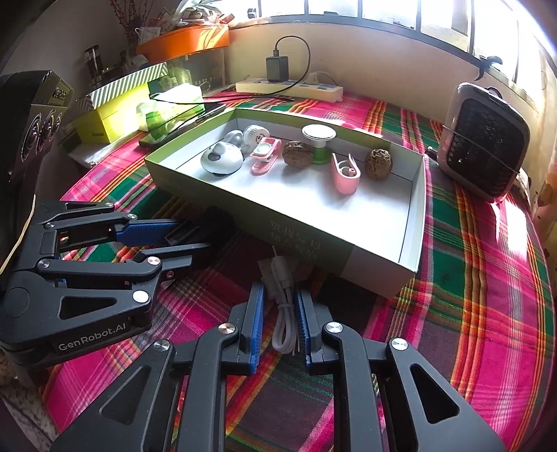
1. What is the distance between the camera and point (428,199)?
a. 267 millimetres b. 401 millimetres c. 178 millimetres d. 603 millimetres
c
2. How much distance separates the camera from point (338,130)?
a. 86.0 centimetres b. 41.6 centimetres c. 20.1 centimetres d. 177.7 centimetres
c
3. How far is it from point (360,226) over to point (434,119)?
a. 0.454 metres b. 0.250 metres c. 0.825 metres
a
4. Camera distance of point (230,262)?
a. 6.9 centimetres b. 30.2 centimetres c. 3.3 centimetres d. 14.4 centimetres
d
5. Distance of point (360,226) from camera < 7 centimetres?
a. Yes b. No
b
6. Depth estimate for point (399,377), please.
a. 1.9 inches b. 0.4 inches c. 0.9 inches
a
